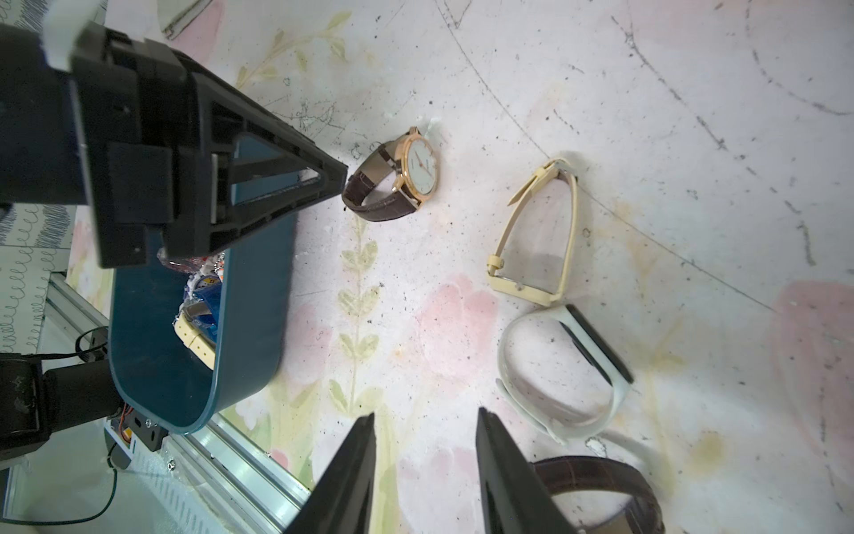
* **fingers to the brown-strapped watch at [404, 156] forward along the gripper's axis:** 0.132 metres
* **the brown-strapped watch at [404, 156] offset from gripper (L/R):** 0.013 metres to the left
* **EE-frame vertical error the brown-strapped watch at [404, 156]:** 0.059 metres up
